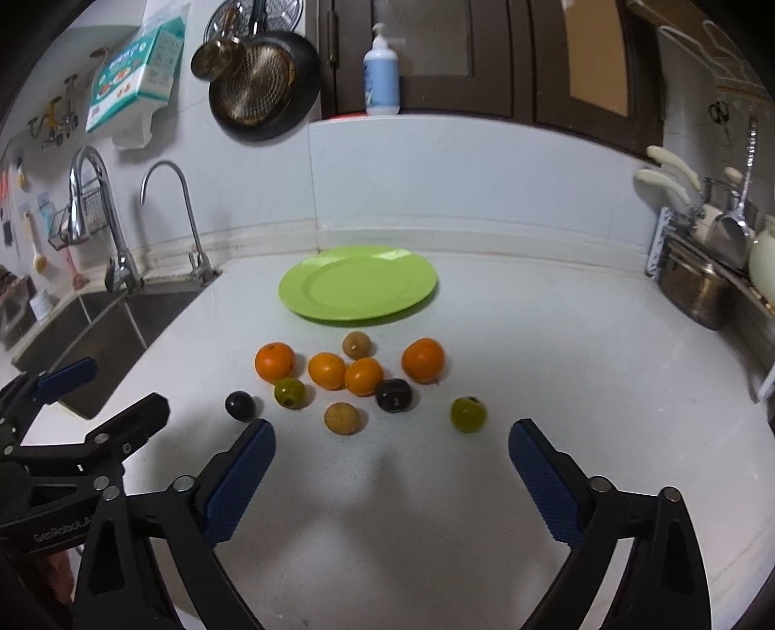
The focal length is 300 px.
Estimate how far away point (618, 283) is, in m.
0.45
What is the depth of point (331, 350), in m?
0.31
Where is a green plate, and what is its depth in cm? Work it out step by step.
Location: (364, 281)
Opposite edges: (279, 289), (436, 277)
Span in the image = √((436 − 279)² + (289 − 277)²) = 157 px
Physical span ≈ 21.9 cm
Distance from the camera = focal length × physical span / span in the image = 300 × 21.9 / 157 = 41.8 cm
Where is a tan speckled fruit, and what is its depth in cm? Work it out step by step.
Location: (343, 418)
Opposite edges: (338, 402), (345, 436)
Span in the image = √((345 − 338)² + (436 − 402)²) = 35 px
Physical span ≈ 2.7 cm
Distance from the camera = focal length × physical span / span in the image = 300 × 2.7 / 35 = 23.1 cm
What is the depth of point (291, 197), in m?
0.50
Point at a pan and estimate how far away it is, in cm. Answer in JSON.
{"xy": [259, 101], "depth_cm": 34.9}
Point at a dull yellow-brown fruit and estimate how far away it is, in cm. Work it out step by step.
Location: (356, 344)
Opposite edges: (342, 349), (370, 341)
Span in the image = √((370 − 342)² + (349 − 341)²) = 29 px
Physical span ≈ 2.9 cm
Distance from the camera = focal length × physical span / span in the image = 300 × 2.9 / 29 = 30.0 cm
